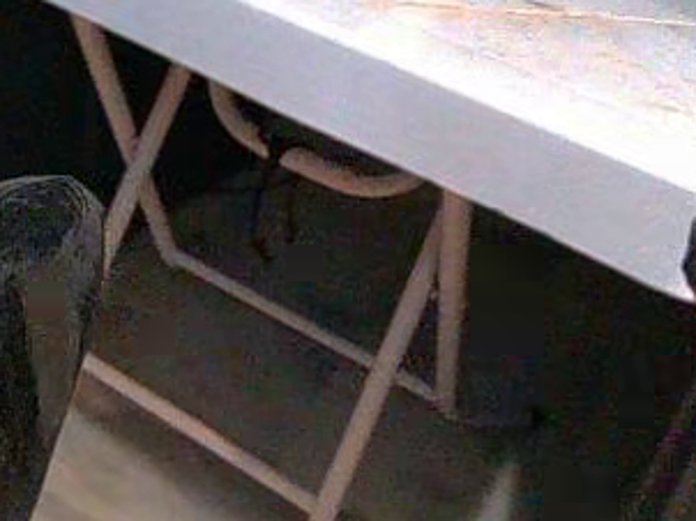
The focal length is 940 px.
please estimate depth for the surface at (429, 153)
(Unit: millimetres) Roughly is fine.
335
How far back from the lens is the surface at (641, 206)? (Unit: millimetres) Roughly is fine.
304
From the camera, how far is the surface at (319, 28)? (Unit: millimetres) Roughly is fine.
337
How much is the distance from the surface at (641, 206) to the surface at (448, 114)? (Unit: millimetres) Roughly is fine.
72
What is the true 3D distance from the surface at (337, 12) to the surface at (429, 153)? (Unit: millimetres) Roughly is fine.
66
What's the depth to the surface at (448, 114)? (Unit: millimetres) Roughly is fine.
325
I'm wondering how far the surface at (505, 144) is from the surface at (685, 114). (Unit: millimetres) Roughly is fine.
72
